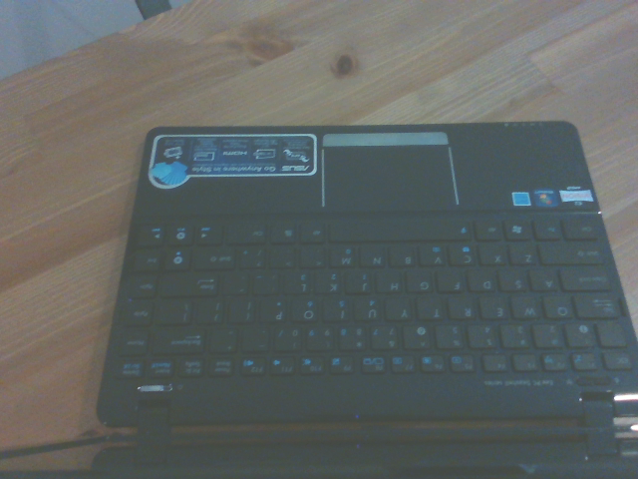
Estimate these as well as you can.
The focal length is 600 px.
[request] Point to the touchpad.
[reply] [387, 173]
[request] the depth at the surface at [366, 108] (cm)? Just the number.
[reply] 44.4
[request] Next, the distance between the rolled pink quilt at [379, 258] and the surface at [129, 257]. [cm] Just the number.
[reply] Can't see any rolled pink quilt.
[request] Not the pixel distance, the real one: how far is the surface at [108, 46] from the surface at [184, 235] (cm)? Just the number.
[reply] 19.0
